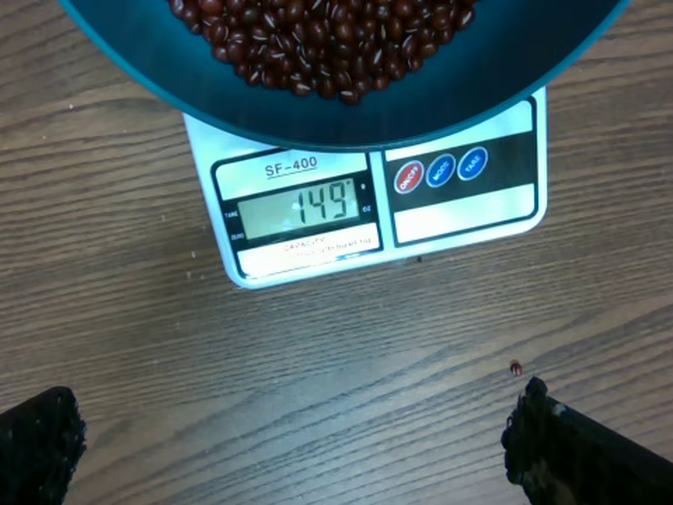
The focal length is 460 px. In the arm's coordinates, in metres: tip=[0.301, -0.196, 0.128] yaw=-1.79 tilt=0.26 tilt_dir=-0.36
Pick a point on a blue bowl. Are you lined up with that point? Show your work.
Blue bowl: at (529, 35)
Going straight down, the gripper lands at: (293, 273)
Offset right in the picture ≈ 0.070 m
Offset up in the picture ≈ 0.089 m
Picture right, in the arm's axes = (cos(yaw), sin(yaw)) = (cos(-1.79), sin(-1.79)) = (-0.217, -0.976)
Picture up, in the arm's axes = (-sin(yaw), cos(yaw)) = (0.976, -0.217)
Move = offset right · picture right + offset up · picture up = 0.070 · (-0.217, -0.976) + 0.089 · (0.976, -0.217) = (0.072, -0.088) m
New position = tip + move = (0.301, -0.196) + (0.072, -0.088) = (0.373, -0.284) m
Distance to move = √(0.072² + (-0.088)²) = 0.114 m
Lined up (within 0.02 m)? 0.114 ≥ 0.02, so no
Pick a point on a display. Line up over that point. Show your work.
Display: at (320, 204)
Going straight down, the gripper lands at: (293, 273)
Offset right in the picture ≈ 0.012 m
Offset up in the picture ≈ 0.033 m
Picture right, in the arm's axes = (cos(yaw), sin(yaw)) = (cos(-1.79), sin(-1.79)) = (-0.217, -0.976)
Picture up, in the arm's axes = (-sin(yaw), cos(yaw)) = (0.976, -0.217)
Move = offset right · picture right + offset up · picture up = 0.012 · (-0.217, -0.976) + 0.033 · (0.976, -0.217) = (0.030, -0.019) m
New position = tip + move = (0.301, -0.196) + (0.030, -0.019) = (0.331, -0.215) m
Distance to move = √(0.030² + (-0.019)²) = 0.036 m
Already lined up (within 0.02 m)? 0.036 ≥ 0.02, so no
